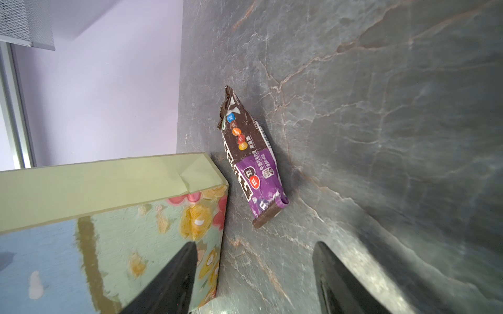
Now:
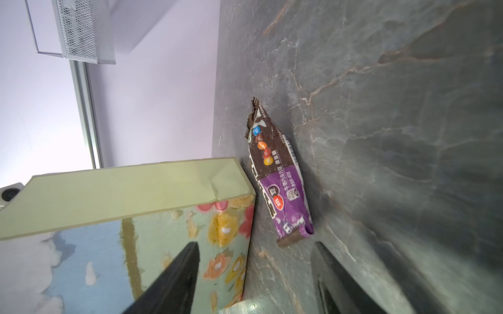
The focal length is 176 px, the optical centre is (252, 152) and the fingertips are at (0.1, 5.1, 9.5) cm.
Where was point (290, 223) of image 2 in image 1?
[266, 199]
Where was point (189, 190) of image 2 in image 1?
[157, 184]
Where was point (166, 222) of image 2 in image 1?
[133, 218]
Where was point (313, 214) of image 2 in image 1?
[286, 189]
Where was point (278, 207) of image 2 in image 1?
[254, 186]
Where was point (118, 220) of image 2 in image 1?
[72, 220]
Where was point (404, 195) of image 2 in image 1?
[359, 156]
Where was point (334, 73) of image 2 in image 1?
[301, 63]
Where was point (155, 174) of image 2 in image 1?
[115, 171]
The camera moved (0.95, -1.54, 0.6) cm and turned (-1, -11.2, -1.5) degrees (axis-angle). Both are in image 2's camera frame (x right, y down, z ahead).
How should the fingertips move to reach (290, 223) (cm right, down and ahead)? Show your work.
Same point in image 1: (266, 199)
Lens distortion: small
With the camera's turn undone = (266, 199) rotated by (1, 11.2, 1.5) degrees = (300, 198)
Shift in y = 198 - 223 = -25 px
Pixels from centre = 198 - 152 = 46 px
Depth = (focal length * move down - pixels from centre * move ahead) / shift = (176 * (-1.54) - 46 * 0.6) / (-25) = (-271.04 - 27.6) / (-25) = -298.64 / (-25) = 11.9 cm
Right of the camera ≈ 2.5 cm
Down from the camera ≈ 4.5 cm
From the fingertips = (right, down, depth) - fingertips = (2.5, 4.5, 11.9) - (0.1, 5.1, 9.5) = (2.4, -0.6, 2.4) cm
Would closing now pinch that exact spot? no
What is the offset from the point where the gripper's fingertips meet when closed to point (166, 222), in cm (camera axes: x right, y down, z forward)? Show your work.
Same point in image 1: (133, 218)
Lens distortion: small
With the camera's turn undone = (133, 218) rotated by (1, 11.2, 1.5) degrees = (177, 206)
Shift in y = 206 - 222 = -16 px
Pixels from centre = 206 - 152 = 54 px
Depth = (focal length * move down - pixels from centre * move ahead) / shift = (176 * (-1.54) - 54 * 0.6) / (-16) = (-271.04 - 32.4) / (-16) = -303.44 / (-16) = 19.0 cm
Right of the camera ≈ -9.2 cm
Down from the camera ≈ 7.0 cm
From the fingertips = (right, down, depth) - fingertips = (-9.2, 7.0, 19.0) - (0.1, 5.1, 9.5) = (-9.3, 1.9, 9.5) cm
Would closing now pinch that exact spot? no
